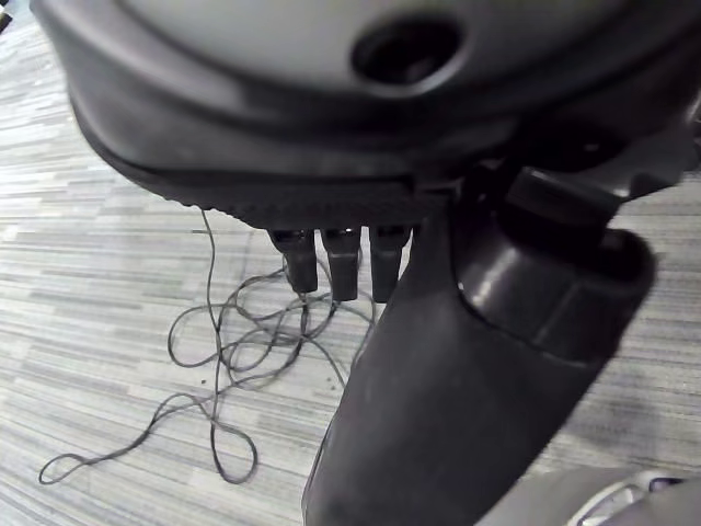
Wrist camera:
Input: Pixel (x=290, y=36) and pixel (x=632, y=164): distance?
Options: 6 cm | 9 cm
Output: 6 cm
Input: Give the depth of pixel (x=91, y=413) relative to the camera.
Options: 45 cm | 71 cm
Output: 71 cm
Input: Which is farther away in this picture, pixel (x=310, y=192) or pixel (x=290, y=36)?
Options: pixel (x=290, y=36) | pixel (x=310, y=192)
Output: pixel (x=310, y=192)
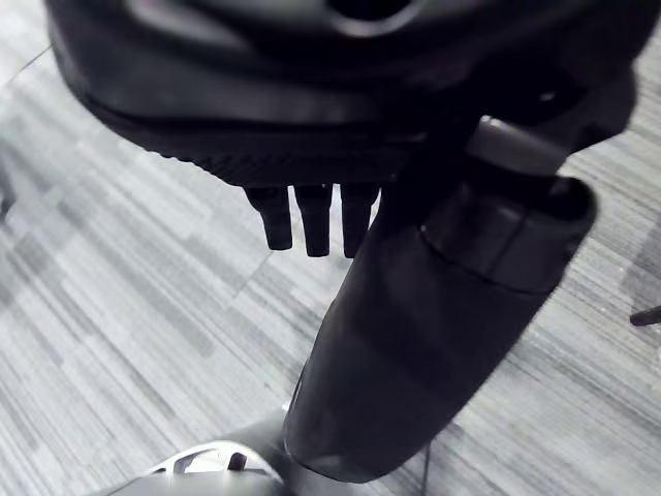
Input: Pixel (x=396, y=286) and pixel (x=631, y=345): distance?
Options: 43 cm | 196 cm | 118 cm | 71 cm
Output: 71 cm
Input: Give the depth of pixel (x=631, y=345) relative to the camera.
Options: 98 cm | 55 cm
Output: 55 cm
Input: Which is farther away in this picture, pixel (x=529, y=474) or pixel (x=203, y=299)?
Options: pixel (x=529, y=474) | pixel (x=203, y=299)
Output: pixel (x=203, y=299)
